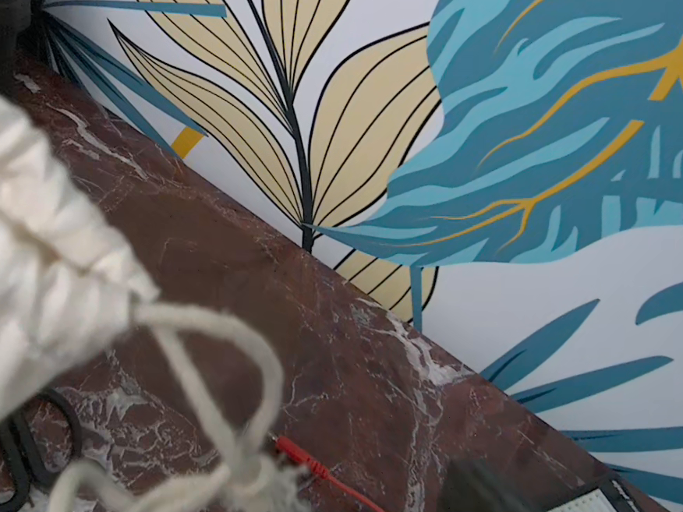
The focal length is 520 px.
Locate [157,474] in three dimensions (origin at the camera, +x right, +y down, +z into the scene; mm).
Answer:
(-108, 117, 303)

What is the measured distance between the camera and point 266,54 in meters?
0.416

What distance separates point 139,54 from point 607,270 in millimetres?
408

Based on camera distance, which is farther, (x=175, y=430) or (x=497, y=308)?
(x=497, y=308)

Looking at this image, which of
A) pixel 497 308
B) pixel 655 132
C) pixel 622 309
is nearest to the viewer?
pixel 655 132

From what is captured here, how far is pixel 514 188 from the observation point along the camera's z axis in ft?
1.349

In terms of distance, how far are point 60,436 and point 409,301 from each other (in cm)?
30.1

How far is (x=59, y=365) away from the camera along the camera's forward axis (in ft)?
0.236

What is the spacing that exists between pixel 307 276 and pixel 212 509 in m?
0.199

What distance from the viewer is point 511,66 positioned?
37.1 cm

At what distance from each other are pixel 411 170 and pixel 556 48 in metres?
0.121

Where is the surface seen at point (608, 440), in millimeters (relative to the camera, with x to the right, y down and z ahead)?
(194, 127, 489)

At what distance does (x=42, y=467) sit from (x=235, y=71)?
0.313 m

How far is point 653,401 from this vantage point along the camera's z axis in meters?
0.459

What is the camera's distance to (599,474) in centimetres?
45.5

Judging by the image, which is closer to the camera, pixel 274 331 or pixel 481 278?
pixel 274 331

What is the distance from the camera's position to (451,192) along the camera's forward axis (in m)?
0.428

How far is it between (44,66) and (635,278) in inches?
21.54

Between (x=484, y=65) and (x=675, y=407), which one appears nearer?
(x=484, y=65)

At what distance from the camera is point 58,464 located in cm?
27.8

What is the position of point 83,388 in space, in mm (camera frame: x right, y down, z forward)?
(-161, 78, 310)

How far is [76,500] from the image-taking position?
274 millimetres

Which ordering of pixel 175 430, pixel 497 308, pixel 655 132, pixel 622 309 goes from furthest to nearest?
pixel 497 308 > pixel 622 309 > pixel 655 132 > pixel 175 430
